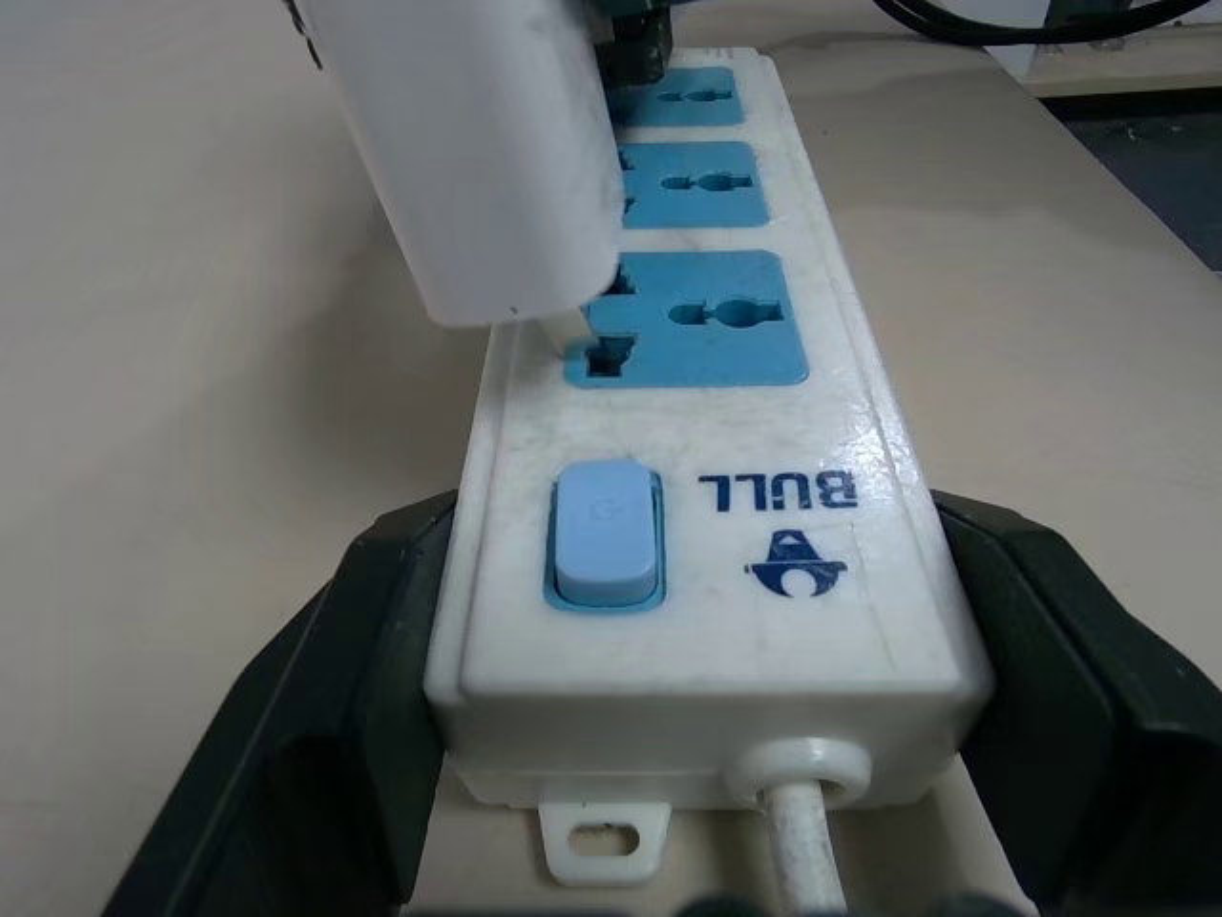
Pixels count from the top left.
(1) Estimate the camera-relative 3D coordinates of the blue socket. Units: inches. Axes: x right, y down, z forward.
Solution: (0.5, -0.9, 4.5)
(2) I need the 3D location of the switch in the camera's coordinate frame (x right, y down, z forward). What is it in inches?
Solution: (0.0, 0.3, 3.2)
